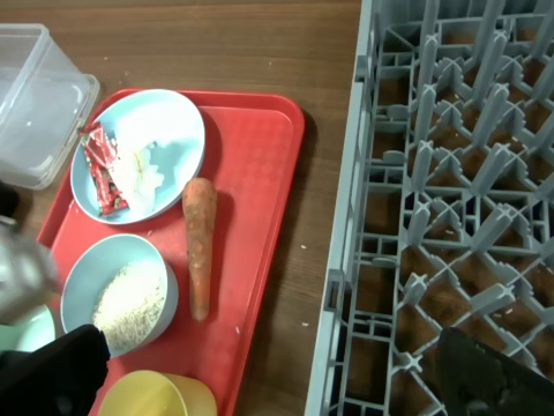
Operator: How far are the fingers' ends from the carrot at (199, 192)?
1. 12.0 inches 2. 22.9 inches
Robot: 1. 12.0 inches
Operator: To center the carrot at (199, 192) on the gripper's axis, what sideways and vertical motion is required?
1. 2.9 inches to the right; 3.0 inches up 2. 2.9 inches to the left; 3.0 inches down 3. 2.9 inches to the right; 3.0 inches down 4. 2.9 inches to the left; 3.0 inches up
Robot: 2. 2.9 inches to the left; 3.0 inches down
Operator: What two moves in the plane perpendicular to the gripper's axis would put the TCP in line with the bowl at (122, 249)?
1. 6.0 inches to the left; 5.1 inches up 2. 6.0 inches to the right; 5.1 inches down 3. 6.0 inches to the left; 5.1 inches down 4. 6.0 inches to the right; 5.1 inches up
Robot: 3. 6.0 inches to the left; 5.1 inches down
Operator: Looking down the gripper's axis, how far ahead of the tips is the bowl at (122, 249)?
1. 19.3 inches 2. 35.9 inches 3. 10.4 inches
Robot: 3. 10.4 inches
